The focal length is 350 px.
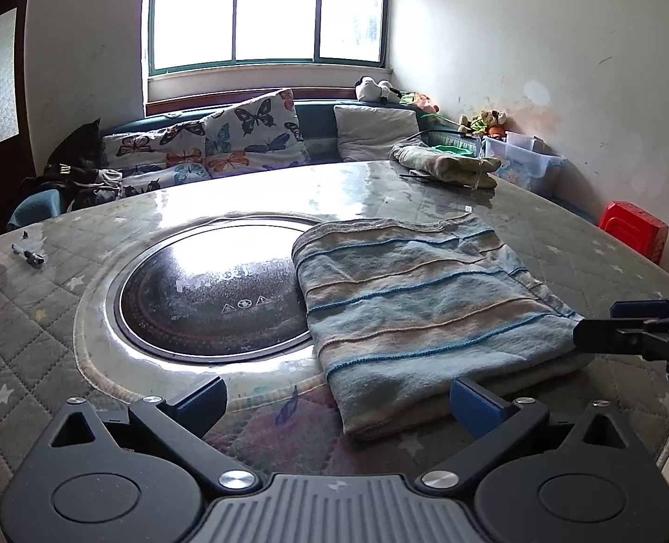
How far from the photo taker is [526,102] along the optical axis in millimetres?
1720

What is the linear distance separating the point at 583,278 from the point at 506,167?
161.0cm

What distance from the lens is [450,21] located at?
200.8 cm

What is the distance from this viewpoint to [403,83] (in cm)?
271.0

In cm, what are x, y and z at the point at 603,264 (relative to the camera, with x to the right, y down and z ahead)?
(37.3, -1.7, 37.8)

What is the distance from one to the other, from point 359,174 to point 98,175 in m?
1.333

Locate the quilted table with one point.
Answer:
(18, 323)

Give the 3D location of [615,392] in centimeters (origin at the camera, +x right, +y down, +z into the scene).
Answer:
(22.1, 9.0, 19.4)

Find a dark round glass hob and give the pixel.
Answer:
(210, 294)

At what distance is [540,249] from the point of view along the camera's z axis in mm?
399

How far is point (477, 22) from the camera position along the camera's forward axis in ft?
5.927

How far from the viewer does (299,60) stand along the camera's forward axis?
8.469 feet

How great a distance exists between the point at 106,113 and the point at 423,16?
2444 millimetres

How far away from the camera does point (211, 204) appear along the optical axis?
1.591 feet

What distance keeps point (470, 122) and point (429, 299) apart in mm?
2352

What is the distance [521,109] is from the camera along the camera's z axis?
1.769 m

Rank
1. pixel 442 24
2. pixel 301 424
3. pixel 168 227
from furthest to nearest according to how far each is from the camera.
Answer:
pixel 442 24
pixel 168 227
pixel 301 424

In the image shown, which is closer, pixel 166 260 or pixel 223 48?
pixel 166 260

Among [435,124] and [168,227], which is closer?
[168,227]
